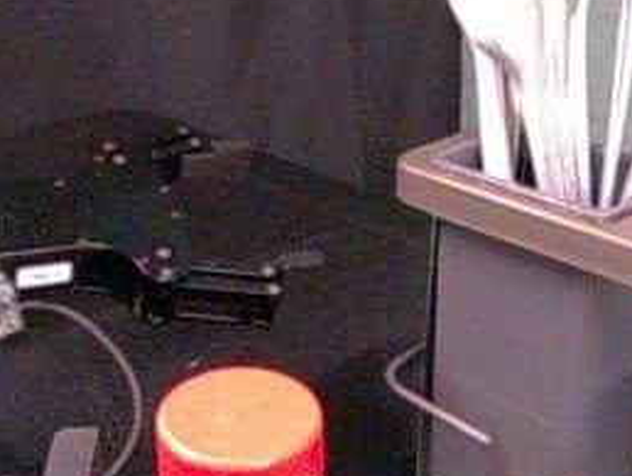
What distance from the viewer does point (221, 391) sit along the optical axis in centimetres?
17.9

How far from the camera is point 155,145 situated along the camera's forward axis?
42.7 cm

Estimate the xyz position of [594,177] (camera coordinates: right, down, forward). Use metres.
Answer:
(0.084, -0.019, 0.303)

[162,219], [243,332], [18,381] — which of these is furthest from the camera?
[243,332]

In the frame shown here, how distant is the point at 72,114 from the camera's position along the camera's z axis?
84.6 cm

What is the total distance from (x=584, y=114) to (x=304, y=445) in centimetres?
16.8

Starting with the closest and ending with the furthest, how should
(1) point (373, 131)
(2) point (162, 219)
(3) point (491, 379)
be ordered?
(3) point (491, 379) < (2) point (162, 219) < (1) point (373, 131)

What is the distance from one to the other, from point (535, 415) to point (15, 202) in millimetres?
207

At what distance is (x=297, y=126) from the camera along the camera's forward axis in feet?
3.164

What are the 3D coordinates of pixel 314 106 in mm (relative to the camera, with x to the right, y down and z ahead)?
(-2, -132, 962)

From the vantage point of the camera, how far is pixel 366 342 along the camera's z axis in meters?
0.528

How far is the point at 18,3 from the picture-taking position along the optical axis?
30.54 inches

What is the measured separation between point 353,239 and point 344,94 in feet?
1.150

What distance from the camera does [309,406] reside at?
0.578 feet

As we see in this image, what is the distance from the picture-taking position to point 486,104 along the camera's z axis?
1.049ft

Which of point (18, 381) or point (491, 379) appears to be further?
point (18, 381)

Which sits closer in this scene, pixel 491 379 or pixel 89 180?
pixel 491 379

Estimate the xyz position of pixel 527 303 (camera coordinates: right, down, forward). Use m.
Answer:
(0.064, 0.019, 0.305)

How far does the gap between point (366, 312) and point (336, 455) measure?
0.426 ft

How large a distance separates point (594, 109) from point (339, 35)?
24.6cm

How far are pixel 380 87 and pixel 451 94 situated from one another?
0.070 metres

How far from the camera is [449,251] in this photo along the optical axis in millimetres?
322

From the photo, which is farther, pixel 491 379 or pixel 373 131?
pixel 373 131
